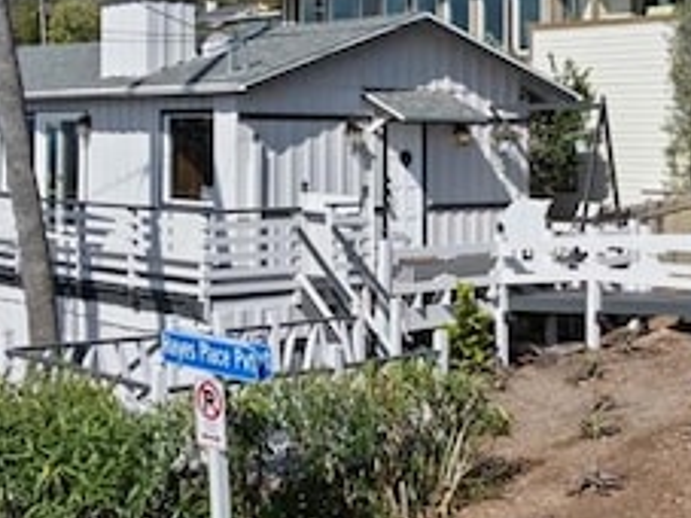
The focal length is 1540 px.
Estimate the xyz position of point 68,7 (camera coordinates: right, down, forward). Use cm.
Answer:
(-1241, -1122, 6919)

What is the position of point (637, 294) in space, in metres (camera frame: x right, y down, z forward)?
(3.42, 0.42, 18.21)

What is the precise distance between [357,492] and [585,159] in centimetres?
1720

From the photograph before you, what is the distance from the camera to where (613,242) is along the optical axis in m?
17.6

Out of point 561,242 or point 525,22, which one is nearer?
point 561,242

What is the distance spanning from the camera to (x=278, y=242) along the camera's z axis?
17549 millimetres

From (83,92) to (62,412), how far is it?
1199 centimetres

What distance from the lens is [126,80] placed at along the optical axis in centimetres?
2149

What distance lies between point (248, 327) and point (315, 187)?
3.87 meters

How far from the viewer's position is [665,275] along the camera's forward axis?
56.6 feet

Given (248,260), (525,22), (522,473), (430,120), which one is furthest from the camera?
(525,22)

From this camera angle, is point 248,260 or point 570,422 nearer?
point 570,422

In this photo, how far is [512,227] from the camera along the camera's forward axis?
18.4 meters

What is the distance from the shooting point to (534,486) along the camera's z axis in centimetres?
1225

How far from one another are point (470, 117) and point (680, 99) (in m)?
7.93

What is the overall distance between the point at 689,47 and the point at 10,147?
47.7 feet

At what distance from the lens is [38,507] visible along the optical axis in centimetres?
967

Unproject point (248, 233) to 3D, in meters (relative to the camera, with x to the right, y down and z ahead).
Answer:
(-1.09, -0.29, 17.29)

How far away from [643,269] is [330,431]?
7235 millimetres

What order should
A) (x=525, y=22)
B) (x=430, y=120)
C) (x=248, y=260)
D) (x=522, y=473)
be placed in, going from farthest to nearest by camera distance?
(x=525, y=22)
(x=430, y=120)
(x=248, y=260)
(x=522, y=473)

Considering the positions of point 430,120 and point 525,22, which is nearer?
point 430,120

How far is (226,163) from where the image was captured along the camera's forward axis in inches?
770

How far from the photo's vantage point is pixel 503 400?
15512mm
